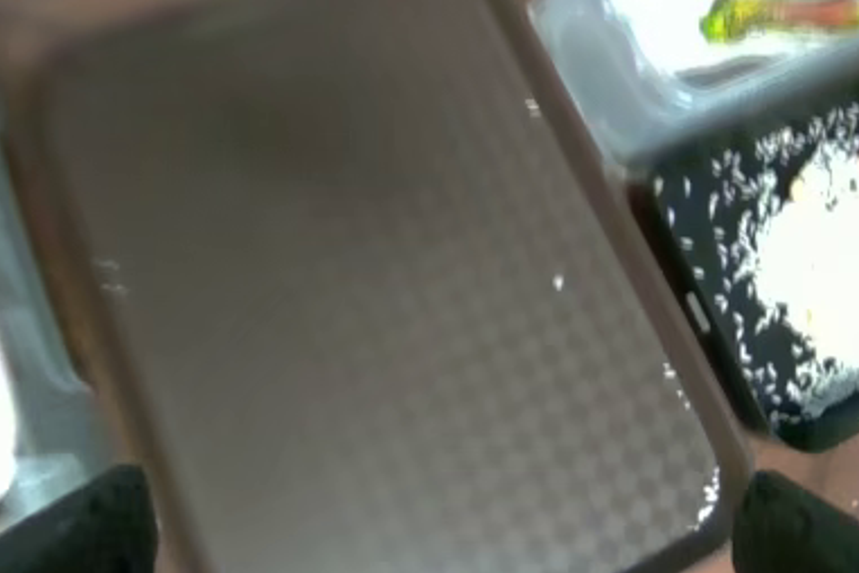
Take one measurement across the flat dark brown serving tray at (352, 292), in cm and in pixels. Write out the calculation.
Actual span ~ 28.9 cm
Edges: (130, 412), (621, 232)
Span in pixels = sqrt((621 - 130)**2 + (412 - 232)**2) = 523 px
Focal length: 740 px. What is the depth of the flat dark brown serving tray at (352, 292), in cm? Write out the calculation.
Depth = focal length * actual span / span in pixels = 740 * 28.9 / 523 = 40.9 cm
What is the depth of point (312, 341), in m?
0.40
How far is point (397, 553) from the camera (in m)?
0.37
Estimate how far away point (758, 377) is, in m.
0.43
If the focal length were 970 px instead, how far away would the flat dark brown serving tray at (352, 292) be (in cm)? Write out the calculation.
Depth = focal length * actual span / span in pixels = 970 * 28.9 / 523 = 53.6 cm
